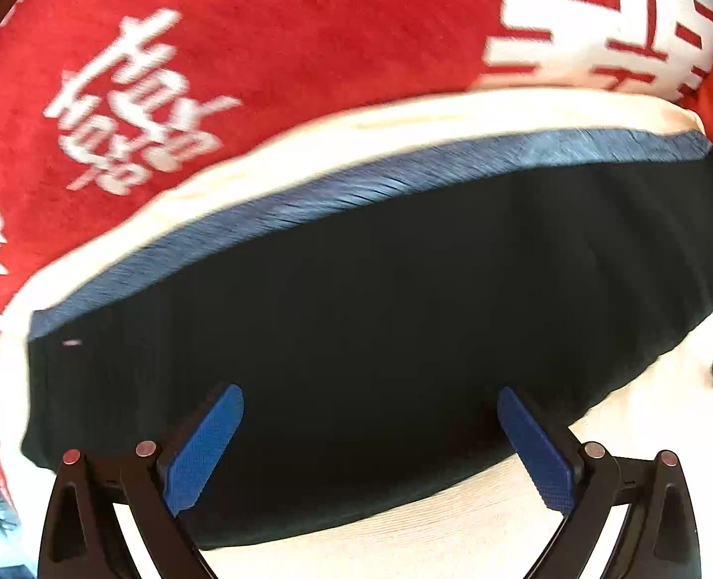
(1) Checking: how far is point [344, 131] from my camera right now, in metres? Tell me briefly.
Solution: The camera is separated from point [344, 131] by 0.195 metres.
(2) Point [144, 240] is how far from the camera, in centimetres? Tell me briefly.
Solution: Relative to the camera, point [144, 240] sits at a depth of 21.7 centimetres.
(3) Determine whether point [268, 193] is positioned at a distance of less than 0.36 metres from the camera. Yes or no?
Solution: yes
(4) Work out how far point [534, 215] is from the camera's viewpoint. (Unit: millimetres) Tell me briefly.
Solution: The estimated depth of point [534, 215] from the camera is 156 millimetres.
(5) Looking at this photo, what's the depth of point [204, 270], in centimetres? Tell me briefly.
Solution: Seen from the camera, point [204, 270] lies at a depth of 18.9 centimetres.
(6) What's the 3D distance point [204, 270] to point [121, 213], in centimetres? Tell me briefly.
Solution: distance from point [204, 270] to point [121, 213] is roughly 15.1 centimetres
